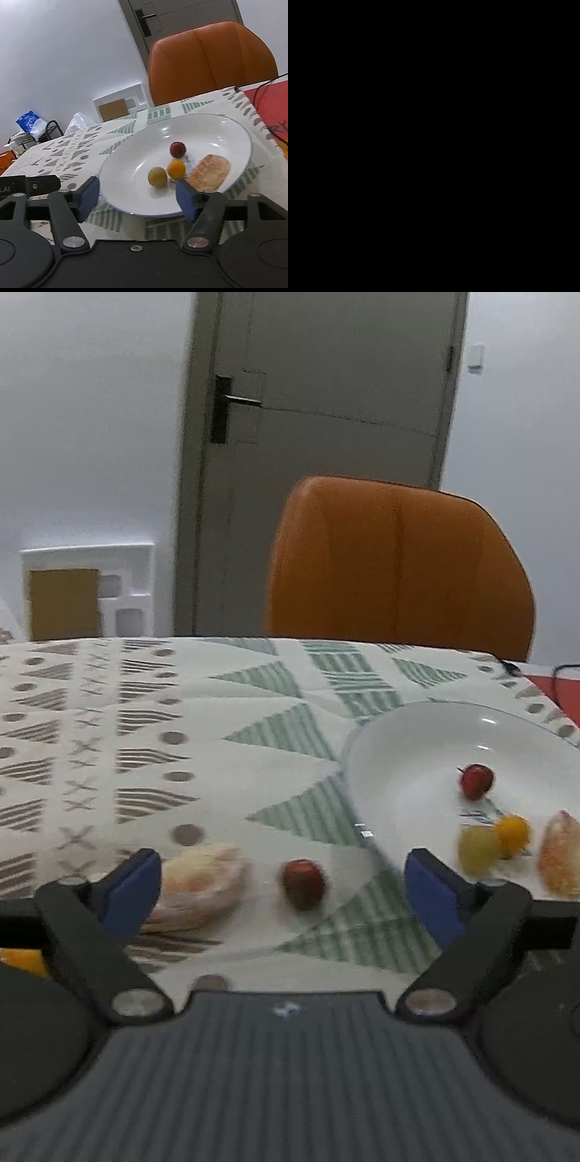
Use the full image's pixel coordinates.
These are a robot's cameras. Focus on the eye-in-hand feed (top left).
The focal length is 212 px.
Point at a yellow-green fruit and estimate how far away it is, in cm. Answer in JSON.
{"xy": [158, 176], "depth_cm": 25.9}
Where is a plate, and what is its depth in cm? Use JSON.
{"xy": [215, 131], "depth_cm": 30.0}
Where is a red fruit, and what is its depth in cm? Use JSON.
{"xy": [177, 149], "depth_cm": 30.6}
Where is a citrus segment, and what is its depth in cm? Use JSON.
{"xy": [211, 172], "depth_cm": 23.6}
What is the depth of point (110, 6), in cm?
147.7
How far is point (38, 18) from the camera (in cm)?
157.4
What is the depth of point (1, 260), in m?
0.041
